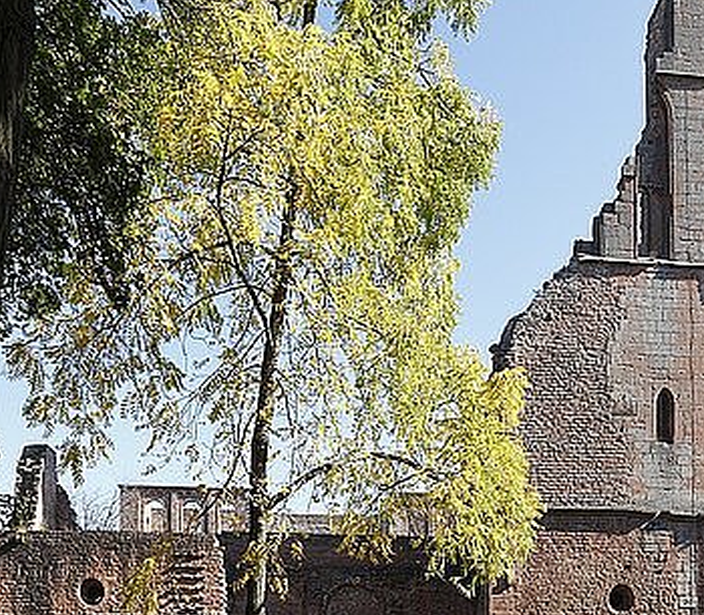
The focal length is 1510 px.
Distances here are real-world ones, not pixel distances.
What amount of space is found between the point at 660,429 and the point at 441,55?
47.7ft

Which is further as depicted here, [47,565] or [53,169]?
[47,565]

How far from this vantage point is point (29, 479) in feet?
97.3

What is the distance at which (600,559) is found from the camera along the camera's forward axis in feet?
101

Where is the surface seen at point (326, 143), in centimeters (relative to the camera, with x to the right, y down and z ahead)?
(-28, -181, 1660)

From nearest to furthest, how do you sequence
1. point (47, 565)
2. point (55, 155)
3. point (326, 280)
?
point (55, 155)
point (326, 280)
point (47, 565)

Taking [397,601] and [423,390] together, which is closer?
[423,390]

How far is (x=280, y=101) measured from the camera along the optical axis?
53.7 feet

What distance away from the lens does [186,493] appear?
138 feet

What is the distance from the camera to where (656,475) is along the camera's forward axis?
31.3 m

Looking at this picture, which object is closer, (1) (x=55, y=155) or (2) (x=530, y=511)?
(1) (x=55, y=155)

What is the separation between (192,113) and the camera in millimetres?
15769

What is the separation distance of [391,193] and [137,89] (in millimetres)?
6179

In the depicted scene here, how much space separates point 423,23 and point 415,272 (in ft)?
11.6

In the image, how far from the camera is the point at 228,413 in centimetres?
1711

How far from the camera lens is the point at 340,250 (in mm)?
16800

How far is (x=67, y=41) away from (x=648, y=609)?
74.5 feet

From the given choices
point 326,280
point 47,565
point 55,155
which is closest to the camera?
point 55,155

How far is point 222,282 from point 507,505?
4.64 metres

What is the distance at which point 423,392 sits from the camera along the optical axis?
58.1ft

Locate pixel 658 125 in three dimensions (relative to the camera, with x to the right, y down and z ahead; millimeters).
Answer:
(6855, -4068, 33414)

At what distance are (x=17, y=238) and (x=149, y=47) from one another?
6.45 ft

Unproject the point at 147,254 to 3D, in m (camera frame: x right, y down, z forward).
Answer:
(-2.17, -0.57, 16.13)
